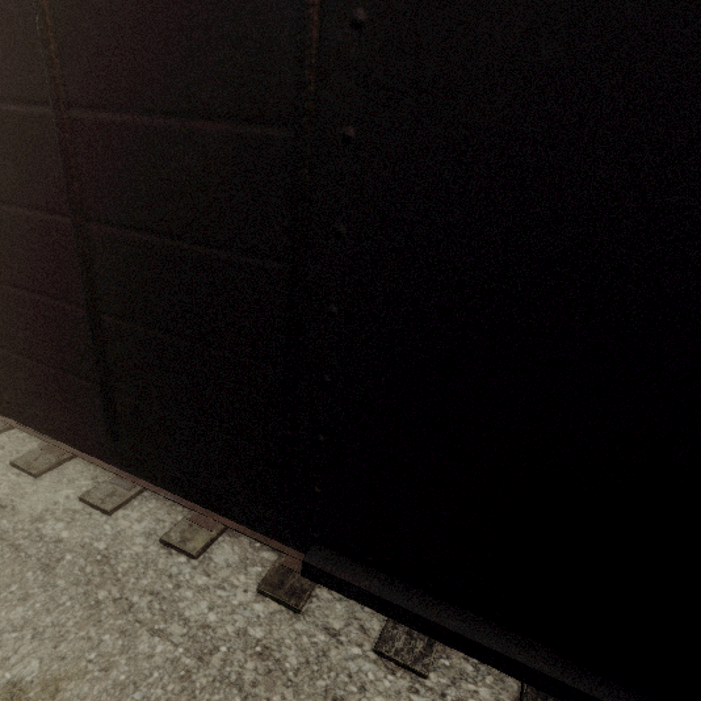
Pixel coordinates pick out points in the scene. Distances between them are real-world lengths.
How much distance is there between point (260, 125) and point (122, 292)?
123 centimetres

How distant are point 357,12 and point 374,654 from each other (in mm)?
3696

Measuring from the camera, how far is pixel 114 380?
2.61 metres

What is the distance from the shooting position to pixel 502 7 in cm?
129

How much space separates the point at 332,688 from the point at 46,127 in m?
3.77

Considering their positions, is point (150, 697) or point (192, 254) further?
point (150, 697)

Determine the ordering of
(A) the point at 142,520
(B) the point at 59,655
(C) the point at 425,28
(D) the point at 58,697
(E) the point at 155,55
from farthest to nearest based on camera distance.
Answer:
(A) the point at 142,520, (B) the point at 59,655, (D) the point at 58,697, (E) the point at 155,55, (C) the point at 425,28

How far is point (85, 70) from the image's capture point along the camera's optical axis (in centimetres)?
196

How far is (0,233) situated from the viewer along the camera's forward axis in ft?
8.49

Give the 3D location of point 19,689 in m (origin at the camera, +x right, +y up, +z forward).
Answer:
(-2.21, -2.27, 2.67)

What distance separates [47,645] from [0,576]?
0.87 meters

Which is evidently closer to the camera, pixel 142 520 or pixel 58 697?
pixel 58 697

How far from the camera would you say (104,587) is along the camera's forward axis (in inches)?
132

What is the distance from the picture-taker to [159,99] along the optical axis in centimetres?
185

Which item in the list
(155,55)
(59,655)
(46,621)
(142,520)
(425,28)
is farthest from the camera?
(142,520)

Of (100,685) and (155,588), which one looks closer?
(100,685)

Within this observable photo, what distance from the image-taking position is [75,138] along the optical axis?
2.11 meters

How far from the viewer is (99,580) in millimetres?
3393

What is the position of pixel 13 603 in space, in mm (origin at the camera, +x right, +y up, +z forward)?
(-2657, -2002, 3196)

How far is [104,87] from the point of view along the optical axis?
6.39 ft

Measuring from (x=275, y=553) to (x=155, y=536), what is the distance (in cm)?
111

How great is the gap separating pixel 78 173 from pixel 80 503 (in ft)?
10.7

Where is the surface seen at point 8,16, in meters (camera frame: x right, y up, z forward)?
(-1.59, 1.54, 2.04)
